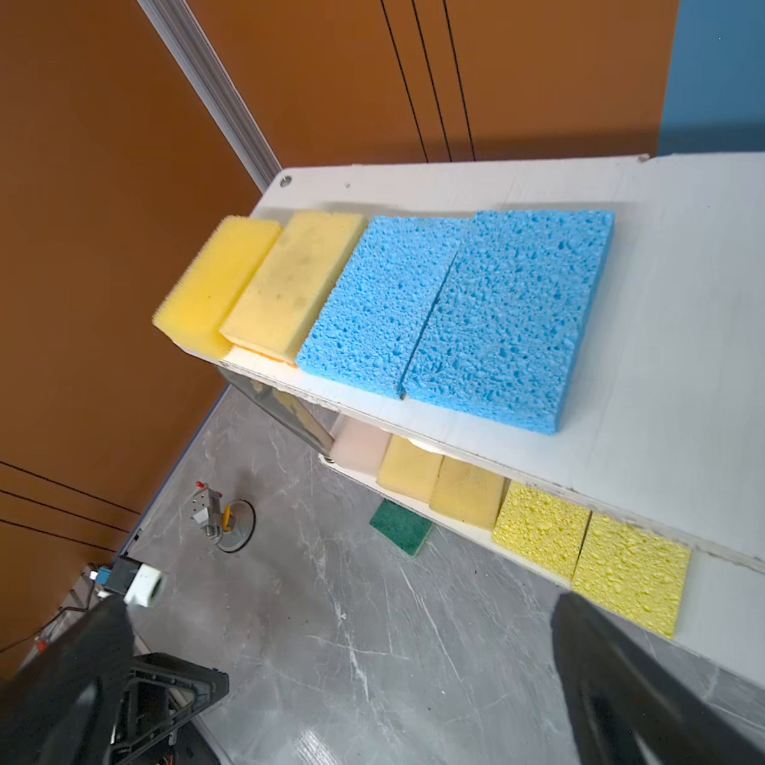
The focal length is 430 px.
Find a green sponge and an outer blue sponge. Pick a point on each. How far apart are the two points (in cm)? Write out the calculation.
Green sponge: pixel (407, 530), depth: about 53.9 cm
Outer blue sponge: pixel (496, 349), depth: about 21.9 cm
Offset across the image: about 19.8 cm
Depth offset = 53.9 - 21.9 = 32.0 cm
Straight-line distance = sqrt(offset across the image^2 + depth offset^2) = sqrt(19.8^2 + 32.0^2) = 37.6 cm
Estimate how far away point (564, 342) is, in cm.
20.5
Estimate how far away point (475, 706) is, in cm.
44.2
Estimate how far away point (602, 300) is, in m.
0.224
